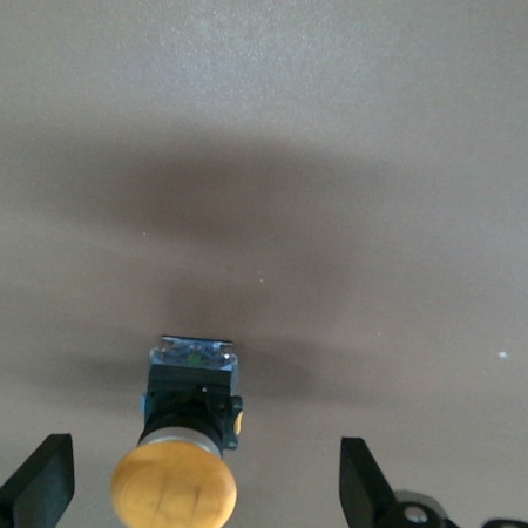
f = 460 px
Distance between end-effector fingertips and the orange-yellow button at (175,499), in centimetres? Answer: 3.4 cm
